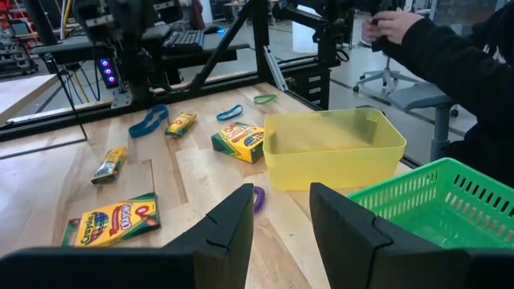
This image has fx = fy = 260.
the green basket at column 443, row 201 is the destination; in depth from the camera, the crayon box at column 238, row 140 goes closer
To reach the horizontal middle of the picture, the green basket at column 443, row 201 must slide left.
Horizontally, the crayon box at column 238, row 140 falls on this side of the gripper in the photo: left
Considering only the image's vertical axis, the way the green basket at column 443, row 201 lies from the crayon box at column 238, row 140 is down.
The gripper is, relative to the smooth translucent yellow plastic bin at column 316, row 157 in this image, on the left.
